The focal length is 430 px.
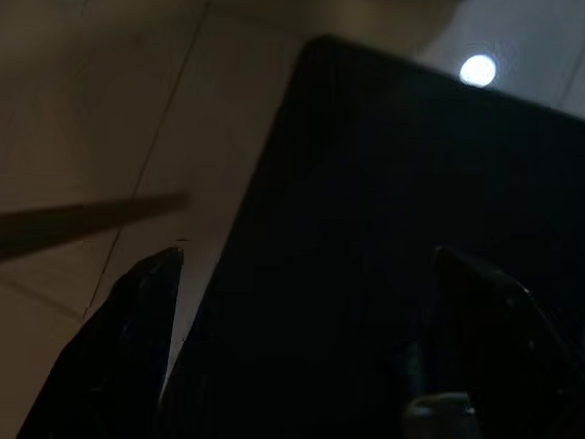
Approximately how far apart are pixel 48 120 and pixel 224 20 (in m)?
0.38

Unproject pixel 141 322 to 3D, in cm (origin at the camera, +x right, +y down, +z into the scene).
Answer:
(-2.9, 2.0, 8.2)

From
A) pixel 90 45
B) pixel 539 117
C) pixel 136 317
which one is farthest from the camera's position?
pixel 90 45

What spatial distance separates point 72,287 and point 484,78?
0.71m

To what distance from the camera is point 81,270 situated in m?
0.69

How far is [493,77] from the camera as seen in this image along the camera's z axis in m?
0.59

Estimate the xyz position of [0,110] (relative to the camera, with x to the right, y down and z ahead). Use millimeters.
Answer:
(-554, -208, 796)

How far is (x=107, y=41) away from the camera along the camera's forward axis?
754 millimetres

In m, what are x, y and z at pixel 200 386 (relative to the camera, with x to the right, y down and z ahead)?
(-0.139, 0.253, 0.639)

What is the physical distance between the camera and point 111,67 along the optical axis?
748mm

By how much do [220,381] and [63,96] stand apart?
58.1 centimetres

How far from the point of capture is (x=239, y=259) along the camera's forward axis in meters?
0.64

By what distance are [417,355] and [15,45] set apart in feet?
2.92

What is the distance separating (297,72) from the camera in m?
0.64

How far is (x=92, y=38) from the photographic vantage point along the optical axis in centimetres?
76.5

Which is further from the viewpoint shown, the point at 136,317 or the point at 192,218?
the point at 192,218

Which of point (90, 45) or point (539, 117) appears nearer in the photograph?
point (539, 117)

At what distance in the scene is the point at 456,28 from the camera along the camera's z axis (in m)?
0.60

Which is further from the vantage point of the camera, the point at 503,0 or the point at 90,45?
the point at 90,45

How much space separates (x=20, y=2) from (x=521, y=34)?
86.5cm

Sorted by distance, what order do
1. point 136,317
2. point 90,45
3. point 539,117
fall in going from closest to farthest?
point 136,317 → point 539,117 → point 90,45

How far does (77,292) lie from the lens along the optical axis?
690mm

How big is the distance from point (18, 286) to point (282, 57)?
58.5 cm
